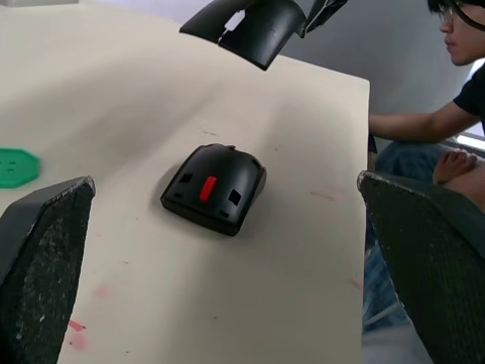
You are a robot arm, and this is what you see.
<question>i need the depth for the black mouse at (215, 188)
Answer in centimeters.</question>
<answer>Approximately 26.5 cm.</answer>
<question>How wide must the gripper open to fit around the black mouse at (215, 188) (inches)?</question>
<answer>Best guess: 2.2 in.</answer>
